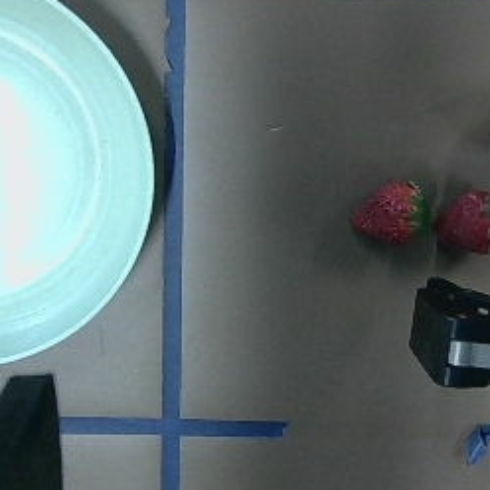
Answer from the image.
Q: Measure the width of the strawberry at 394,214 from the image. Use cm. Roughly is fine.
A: 3 centimeters.
